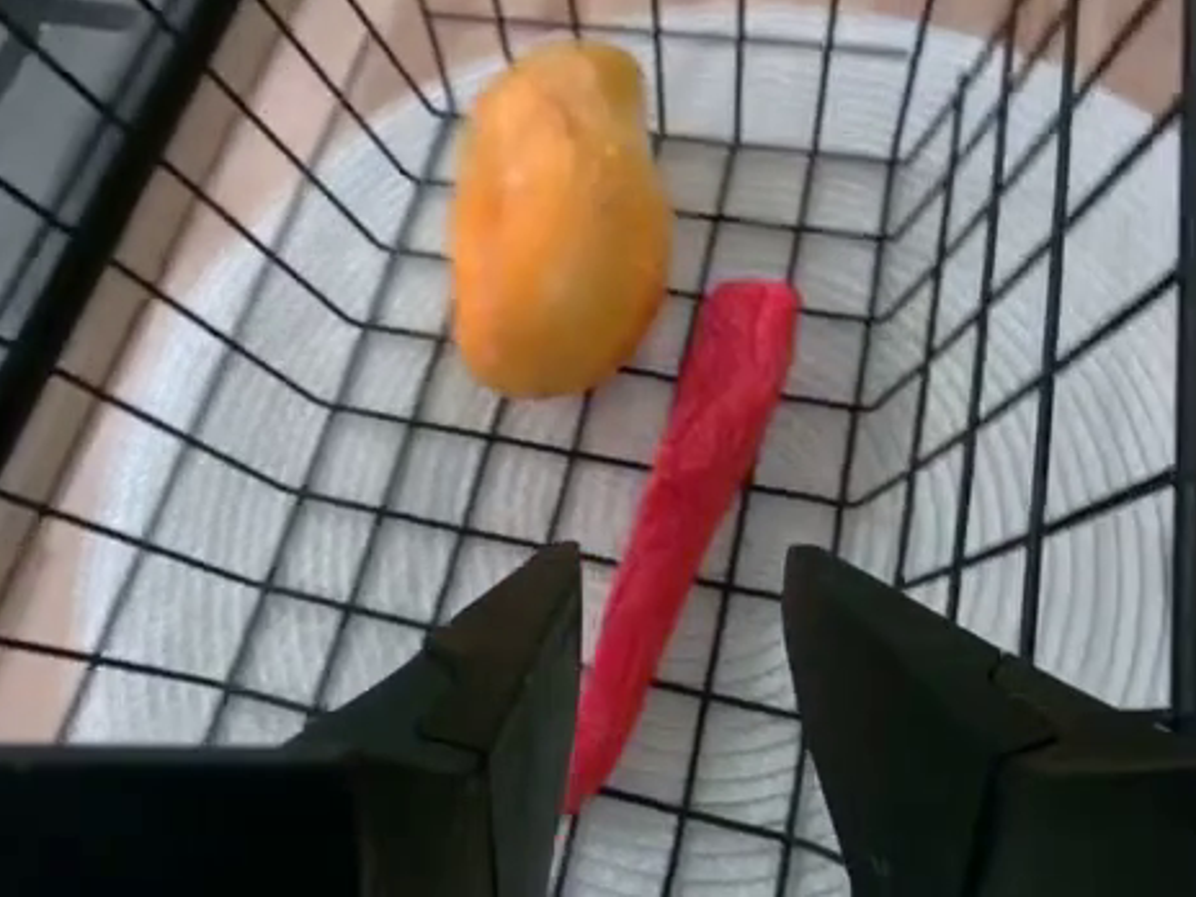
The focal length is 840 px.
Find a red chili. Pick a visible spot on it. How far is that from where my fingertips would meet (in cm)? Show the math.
Where the fingertips would meet: pixel (699, 586), depth ≈ 11.0 cm
Red chili: pixel (692, 485), depth ≈ 21.1 cm
Forward = object depth - fingertip depth = 21.1 - 11.0 = 10.1 cm
Right of the fingertips ≈ 0.8 cm
Down from the fingertips ≈ -0.8 cm
Distance = sqrt(forward^2 + right^2 + down^2) = sqrt(10.1^2 + 0.8^2 + (-0.8)^2) = 10.2 cm
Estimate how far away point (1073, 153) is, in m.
0.255
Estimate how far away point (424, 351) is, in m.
0.246
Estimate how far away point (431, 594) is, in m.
0.224
